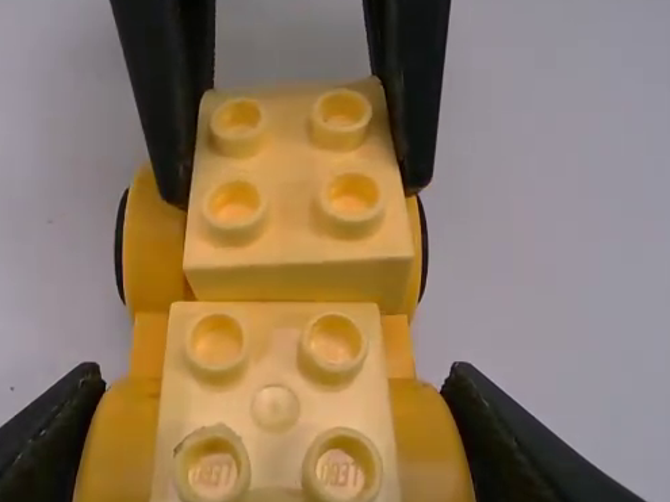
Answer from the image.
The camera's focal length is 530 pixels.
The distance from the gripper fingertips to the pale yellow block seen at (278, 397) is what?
Measured at the fingertips, my distance to the pale yellow block seen at (278, 397) is 2.6 centimeters.
